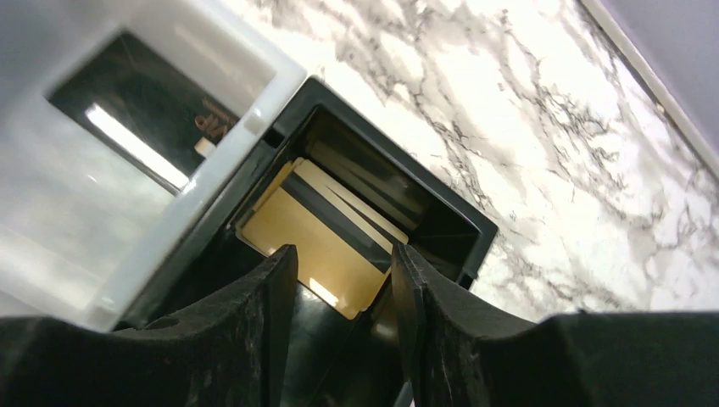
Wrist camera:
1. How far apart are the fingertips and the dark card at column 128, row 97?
Approximately 15 centimeters.
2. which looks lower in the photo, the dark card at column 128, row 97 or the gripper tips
In the photo, the gripper tips appear lower than the dark card at column 128, row 97.
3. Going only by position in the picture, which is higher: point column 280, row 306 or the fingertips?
In the picture, the fingertips appear higher than point column 280, row 306.
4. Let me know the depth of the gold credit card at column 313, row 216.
Its depth is about 22 centimeters.
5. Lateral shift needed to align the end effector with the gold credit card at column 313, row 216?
2 centimeters to the left or so.
